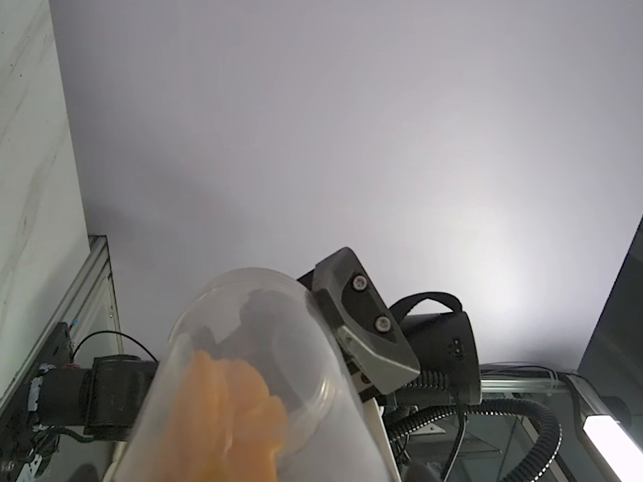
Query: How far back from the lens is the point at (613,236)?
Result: 35 inches
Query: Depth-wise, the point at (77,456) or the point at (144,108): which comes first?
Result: the point at (77,456)
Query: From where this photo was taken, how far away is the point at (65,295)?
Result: 24 inches
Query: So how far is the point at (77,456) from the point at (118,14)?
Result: 23 inches
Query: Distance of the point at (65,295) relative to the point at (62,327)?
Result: 2 inches
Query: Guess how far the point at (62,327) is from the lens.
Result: 23 inches
